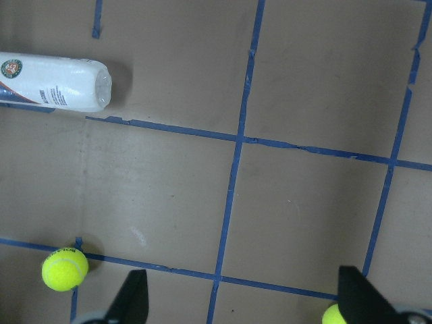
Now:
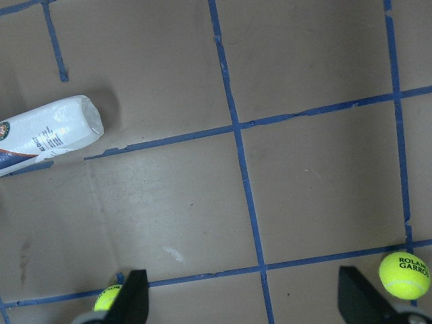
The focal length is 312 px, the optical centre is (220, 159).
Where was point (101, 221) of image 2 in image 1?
[80, 182]
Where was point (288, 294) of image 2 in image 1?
[232, 310]
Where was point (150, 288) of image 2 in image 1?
[104, 262]
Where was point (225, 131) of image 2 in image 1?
[228, 139]
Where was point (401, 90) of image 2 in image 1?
[398, 158]
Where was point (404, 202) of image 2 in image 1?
[366, 260]
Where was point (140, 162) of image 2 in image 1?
[138, 139]
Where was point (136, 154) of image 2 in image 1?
[137, 131]
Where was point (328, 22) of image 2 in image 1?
[355, 74]
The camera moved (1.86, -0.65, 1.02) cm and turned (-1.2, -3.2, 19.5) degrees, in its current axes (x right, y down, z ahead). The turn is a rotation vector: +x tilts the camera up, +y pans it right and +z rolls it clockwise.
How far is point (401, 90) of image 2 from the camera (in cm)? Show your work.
In image 1: (398, 158)
Lens distortion: small
With the camera's turn undone = (398, 158) rotated by (1.2, 3.2, -19.5) degrees = (410, 87)
Parallax in x = 410 − 401 = 9 px, too small to triangulate
Depth by eye ≈ 45.3 cm
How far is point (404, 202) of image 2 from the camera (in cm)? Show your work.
In image 1: (366, 260)
Lens distortion: small
With the camera's turn undone = (366, 260) rotated by (1.2, 3.2, -19.5) degrees = (412, 197)
Parallax in x = 412 − 404 = 8 px, too small to triangulate
Depth by eye ≈ 48.7 cm
